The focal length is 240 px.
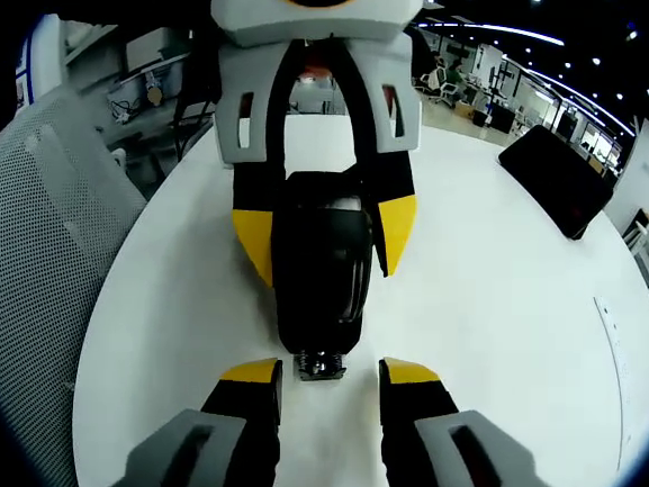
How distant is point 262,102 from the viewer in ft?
0.290

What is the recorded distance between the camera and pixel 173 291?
0.510 ft

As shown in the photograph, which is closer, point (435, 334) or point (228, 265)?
point (435, 334)

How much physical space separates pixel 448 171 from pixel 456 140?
18.2cm

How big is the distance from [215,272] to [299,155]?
0.196m

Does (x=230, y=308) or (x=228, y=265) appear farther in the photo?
(x=228, y=265)

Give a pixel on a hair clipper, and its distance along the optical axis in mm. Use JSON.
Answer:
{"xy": [320, 364], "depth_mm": 112}

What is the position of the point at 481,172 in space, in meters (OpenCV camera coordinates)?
(0.260, -0.119, 0.320)

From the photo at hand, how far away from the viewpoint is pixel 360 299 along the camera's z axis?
0.102 meters

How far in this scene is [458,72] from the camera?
10.818 feet

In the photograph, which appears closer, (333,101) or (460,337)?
(460,337)

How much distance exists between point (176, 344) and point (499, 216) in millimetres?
357

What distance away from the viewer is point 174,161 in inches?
45.54

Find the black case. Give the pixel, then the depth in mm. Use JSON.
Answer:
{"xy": [316, 278], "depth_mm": 95}

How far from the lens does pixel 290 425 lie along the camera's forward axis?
0.338 ft

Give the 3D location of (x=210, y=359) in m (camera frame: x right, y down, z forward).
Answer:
(-0.072, 0.073, 0.126)

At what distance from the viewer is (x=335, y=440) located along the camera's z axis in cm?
9.8

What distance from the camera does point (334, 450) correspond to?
94 mm

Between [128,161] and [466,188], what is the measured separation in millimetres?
1757
